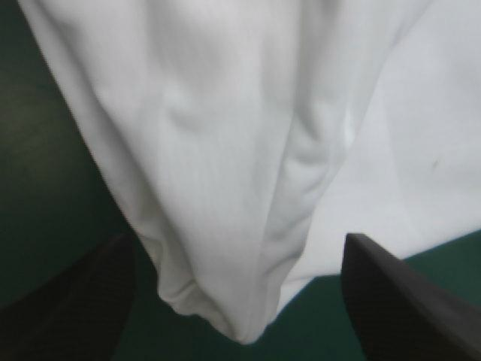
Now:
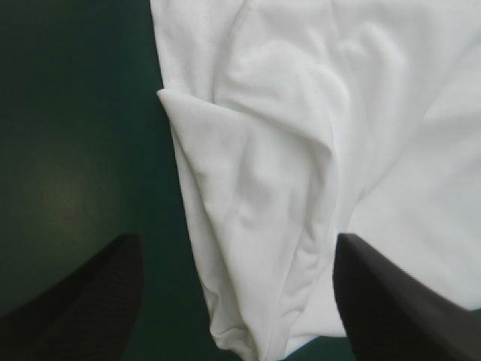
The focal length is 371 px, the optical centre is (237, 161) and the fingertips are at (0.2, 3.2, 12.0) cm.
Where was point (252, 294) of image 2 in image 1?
[213, 249]
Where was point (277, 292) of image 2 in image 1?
[255, 240]
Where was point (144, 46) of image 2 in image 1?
out of view
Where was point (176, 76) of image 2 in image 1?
out of view
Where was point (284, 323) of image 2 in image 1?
[272, 282]
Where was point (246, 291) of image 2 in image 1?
[200, 246]
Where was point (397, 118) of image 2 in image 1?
out of view
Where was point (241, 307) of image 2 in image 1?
[197, 274]
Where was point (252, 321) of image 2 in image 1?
[217, 293]
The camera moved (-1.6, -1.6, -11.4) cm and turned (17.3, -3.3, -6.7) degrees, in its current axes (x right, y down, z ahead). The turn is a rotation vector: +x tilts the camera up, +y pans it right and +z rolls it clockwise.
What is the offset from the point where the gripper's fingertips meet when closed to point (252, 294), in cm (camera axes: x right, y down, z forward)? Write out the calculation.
In image 1: (213, 249)
Lens distortion: small
Without the rotation = (213, 249) rotated by (-17.3, 3.3, 6.7) degrees = (214, 377)
Shift in y = 377 - 294 = 83 px
Pixels from centre = 377 - 161 = 216 px
Depth = (focal length * move down - pixels from centre * move ahead) / shift = (371 * (-1.6) - 216 * (-11.4)) / 83 = (-593.6 - (-2462.4)) / 83 = 1868.8 / 83 = 22.5 cm
Right of the camera = (x - centre x) * depth / focal length = (252 - 237) * 22.5 / 371 = 0.9 cm
Down from the camera = (y - centre y) * depth / focal length = (294 - 161) * 22.5 / 371 = 8.1 cm
From the fingertips = (right, down, depth) - fingertips = (0.9, 8.1, 22.5) - (0.2, 3.2, 12.0) = (0.7, 4.9, 10.5) cm
Would closing now pinch that exact spot? no
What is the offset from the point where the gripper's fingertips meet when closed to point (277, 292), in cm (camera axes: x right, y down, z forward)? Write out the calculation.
In image 1: (255, 240)
Lens distortion: small
Without the rotation = (255, 240) rotated by (-17.3, 3.3, 6.7) degrees = (262, 373)
Shift in y = 373 - 292 = 81 px
Pixels from centre = 373 - 161 = 212 px
Depth = (focal length * move down - pixels from centre * move ahead) / shift = (371 * (-1.6) - 212 * (-11.4)) / 81 = (-593.6 - (-2416.8)) / 81 = 1823.2 / 81 = 22.5 cm
Right of the camera = (x - centre x) * depth / focal length = (277 - 237) * 22.5 / 371 = 2.4 cm
Down from the camera = (y - centre y) * depth / focal length = (292 - 161) * 22.5 / 371 = 7.9 cm
From the fingertips = (right, down, depth) - fingertips = (2.4, 7.9, 22.5) - (0.2, 3.2, 12.0) = (2.2, 4.7, 10.5) cm
Would closing now pinch that exact spot? no
